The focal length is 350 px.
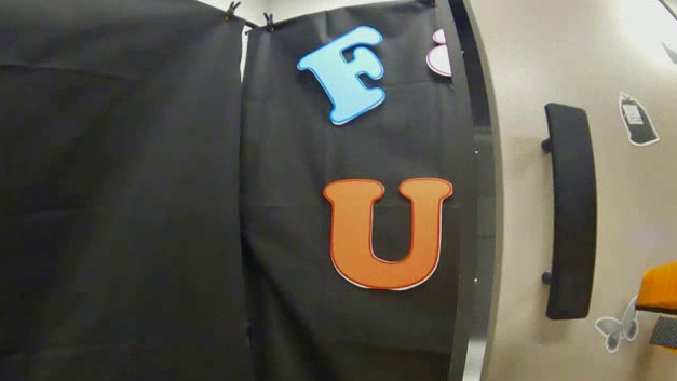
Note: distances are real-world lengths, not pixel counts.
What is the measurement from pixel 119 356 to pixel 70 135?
572 mm

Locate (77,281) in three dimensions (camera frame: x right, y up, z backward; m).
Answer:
(-0.557, -0.178, -0.557)

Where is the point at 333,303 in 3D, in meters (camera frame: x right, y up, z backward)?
(-0.012, -0.297, -0.759)

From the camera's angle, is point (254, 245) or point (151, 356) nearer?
point (151, 356)

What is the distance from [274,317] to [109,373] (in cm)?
45.6

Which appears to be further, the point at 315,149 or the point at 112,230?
the point at 315,149

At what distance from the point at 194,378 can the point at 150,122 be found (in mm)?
723

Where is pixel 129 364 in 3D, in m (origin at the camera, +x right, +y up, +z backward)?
(-0.485, -0.415, -0.582)

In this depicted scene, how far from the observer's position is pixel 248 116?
93.7 cm

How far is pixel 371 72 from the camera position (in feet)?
2.803

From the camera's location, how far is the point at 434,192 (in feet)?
2.349

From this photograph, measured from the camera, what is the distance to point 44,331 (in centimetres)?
47.8

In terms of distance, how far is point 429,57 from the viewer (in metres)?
0.800

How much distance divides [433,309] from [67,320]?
808 millimetres

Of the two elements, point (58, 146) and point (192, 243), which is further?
point (192, 243)

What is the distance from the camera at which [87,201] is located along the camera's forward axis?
60.2 centimetres

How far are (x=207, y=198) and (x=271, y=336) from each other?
0.441 metres

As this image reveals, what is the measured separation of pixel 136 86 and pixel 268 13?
0.564 meters

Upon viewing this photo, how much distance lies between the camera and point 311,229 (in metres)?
0.814

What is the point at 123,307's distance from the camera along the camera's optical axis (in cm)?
61.2

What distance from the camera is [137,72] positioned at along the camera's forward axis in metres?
0.697
